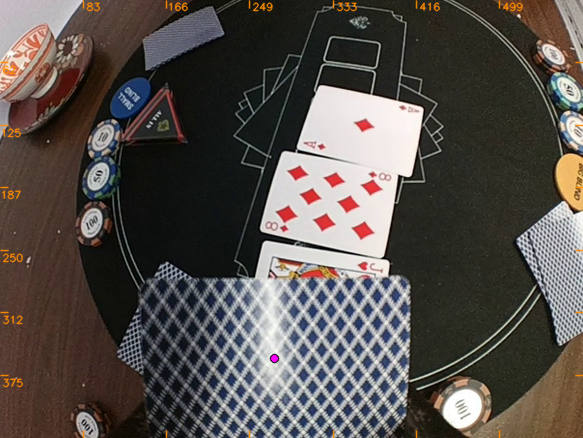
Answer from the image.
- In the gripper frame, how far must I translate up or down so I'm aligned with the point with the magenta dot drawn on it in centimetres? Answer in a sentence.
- Nudge it 3.5cm up.
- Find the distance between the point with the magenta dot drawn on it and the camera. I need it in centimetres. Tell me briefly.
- Close to 6.2cm.
